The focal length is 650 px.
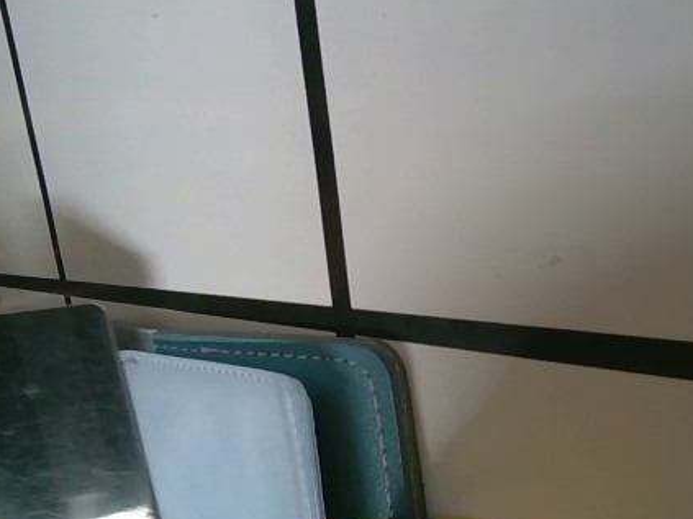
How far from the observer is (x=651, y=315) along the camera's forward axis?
6.2 centimetres

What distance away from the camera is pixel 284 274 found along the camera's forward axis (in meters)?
0.102

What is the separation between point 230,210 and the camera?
0.109 m

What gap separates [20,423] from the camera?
0.444ft

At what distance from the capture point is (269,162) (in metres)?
0.100

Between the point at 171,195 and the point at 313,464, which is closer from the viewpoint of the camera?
the point at 313,464

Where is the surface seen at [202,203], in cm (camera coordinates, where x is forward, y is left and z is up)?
(11.5, 2.5, 0.9)

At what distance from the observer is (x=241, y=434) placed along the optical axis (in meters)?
0.107

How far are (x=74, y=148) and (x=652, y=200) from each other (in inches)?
4.86

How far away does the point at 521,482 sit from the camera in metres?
0.076

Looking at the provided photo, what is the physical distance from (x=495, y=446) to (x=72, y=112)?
0.113 metres

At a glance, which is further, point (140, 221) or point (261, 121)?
point (140, 221)

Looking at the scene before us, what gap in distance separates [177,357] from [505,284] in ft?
0.226

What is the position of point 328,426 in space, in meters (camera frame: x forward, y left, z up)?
(0.095, 0.003, -0.025)

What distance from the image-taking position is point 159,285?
0.131m

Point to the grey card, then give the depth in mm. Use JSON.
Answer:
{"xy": [23, 473], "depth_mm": 136}

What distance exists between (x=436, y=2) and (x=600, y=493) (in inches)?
2.28

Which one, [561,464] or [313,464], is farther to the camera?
[313,464]
